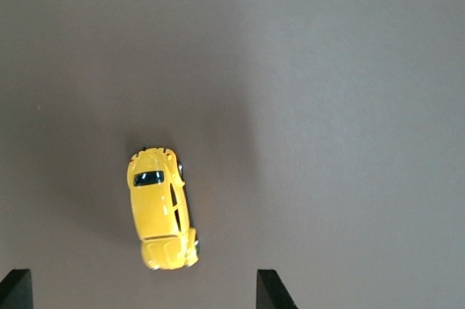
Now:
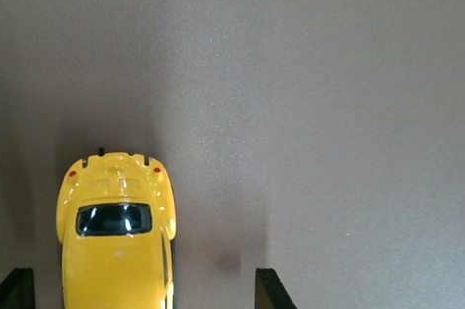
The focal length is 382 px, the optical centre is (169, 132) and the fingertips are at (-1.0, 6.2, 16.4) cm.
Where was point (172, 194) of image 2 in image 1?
[176, 165]
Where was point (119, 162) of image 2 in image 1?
[151, 152]
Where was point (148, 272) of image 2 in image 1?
[165, 200]
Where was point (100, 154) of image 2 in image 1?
[144, 150]
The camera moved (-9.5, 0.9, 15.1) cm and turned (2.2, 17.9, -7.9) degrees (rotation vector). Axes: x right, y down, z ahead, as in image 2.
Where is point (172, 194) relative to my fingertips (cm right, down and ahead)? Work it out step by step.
Same point in image 1: (176, 165)
Lens distortion: small
Corrected for the turn = (176, 165) rotated by (-2.2, -17.9, 7.9) degrees = (47, 174)
Parallax in x = 47 - 172 = -125 px
Pixels from centre = 47 - 169 = -122 px
Depth = (focal length * move right - pixels from centre * move ahead) / parallax = (382 * (-9.5) - (-122) * 15.1) / (-125) = (-3629 - (-1842.2)) / (-125) = -1786.8 / (-125) = 14.3 cm
Right of the camera = (x - centre x) * depth / focal length = (172 - 169) * 14.3 / 382 = 0.1 cm
Down from the camera = (y - centre y) * depth / focal length = (194 - 132) * 14.3 / 382 = 2.3 cm
Offset = (right, down, depth) - fingertips = (0.1, 2.3, 14.3) - (-1.0, 6.2, 16.4) = (1.1, -3.9, -2.1) cm
Is that point where the fingertips would close? no
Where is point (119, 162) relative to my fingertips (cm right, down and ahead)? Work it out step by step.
Same point in image 1: (151, 152)
Lens distortion: small
Corrected for the turn = (151, 152) rotated by (-2.2, -17.9, 7.9) degrees = (22, 157)
Parallax in x = 22 - 119 = -97 px
Pixels from centre = 22 - 169 = -147 px
Depth = (focal length * move right - pixels from centre * move ahead) / parallax = (382 * (-9.5) - (-147) * 15.1) / (-97) = (-3629 - (-2219.7)) / (-97) = -1409.3 / (-97) = 14.5 cm
Right of the camera = (x - centre x) * depth / focal length = (119 - 169) * 14.5 / 382 = -1.9 cm
Down from the camera = (y - centre y) * depth / focal length = (162 - 132) * 14.5 / 382 = 1.1 cm
Offset = (right, down, depth) - fingertips = (-1.9, 1.1, 14.5) - (-1.0, 6.2, 16.4) = (-0.9, -5.1, -1.9) cm
Is that point where the fingertips would close? no
